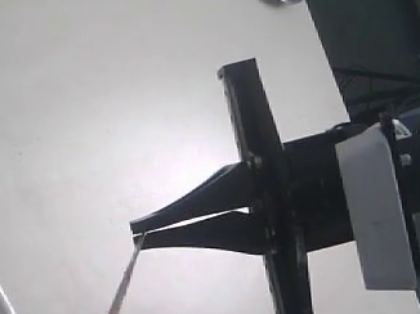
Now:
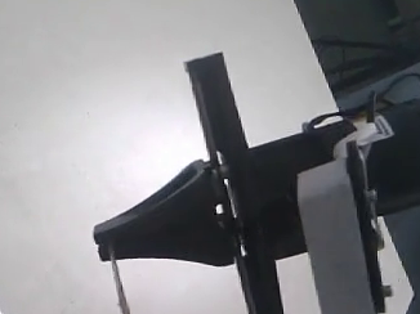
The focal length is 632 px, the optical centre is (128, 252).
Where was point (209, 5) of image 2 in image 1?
[231, 32]
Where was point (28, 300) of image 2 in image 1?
[41, 303]
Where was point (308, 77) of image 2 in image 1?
[328, 105]
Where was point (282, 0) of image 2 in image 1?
[305, 30]
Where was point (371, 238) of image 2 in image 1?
moved
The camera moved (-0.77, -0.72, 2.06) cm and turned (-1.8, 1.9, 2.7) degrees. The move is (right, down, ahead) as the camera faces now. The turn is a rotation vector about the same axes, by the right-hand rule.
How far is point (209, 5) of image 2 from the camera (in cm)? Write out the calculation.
Same point in image 1: (231, 32)
Lens distortion: small
Without the rotation = (231, 32) rotated by (1.8, -1.9, -2.7) degrees = (200, 6)
Parallax in x = 200 - 209 = -9 px, too small to triangulate
Estimated depth ≈ 69.9 cm
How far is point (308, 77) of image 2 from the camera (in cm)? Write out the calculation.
Same point in image 1: (328, 105)
Lens distortion: small
Without the rotation = (328, 105) rotated by (1.8, -1.9, -2.7) degrees = (299, 77)
Parallax in x = 299 - 308 = -9 px, too small to triangulate
Estimated depth ≈ 86.2 cm
